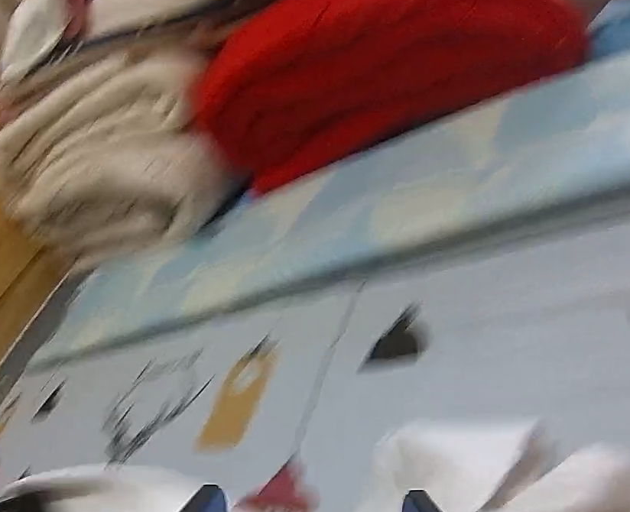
**Tell me how far into the scene the spot at (x=339, y=500) sits, measured from the camera. Use a full sentence.**
Along the camera's viewing axis, the spot at (x=339, y=500) is 38.2 cm out.

**Would the spot at (x=440, y=205) be more than 100 cm from the camera in this shot? Write 1 for yes and 0 for no.**
0

**So how far away from us is the spot at (x=82, y=124) in this picture? Tell me briefly.**
The spot at (x=82, y=124) is at a depth of 102.1 cm.

**Quick one: depth of the spot at (x=68, y=275)? Use a full sentence.**
The photo places the spot at (x=68, y=275) at a depth of 127.1 cm.

**Which one is closer up, the spot at (x=197, y=36) or the spot at (x=114, y=283)? Use a full sentence.**
For the spot at (x=197, y=36) versus the spot at (x=114, y=283), closer to the camera is the spot at (x=197, y=36).

**Find the distance between the spot at (x=83, y=173) and the camera. Use a full sentence.**
The z-distance from the camera to the spot at (x=83, y=173) is 101.2 cm.

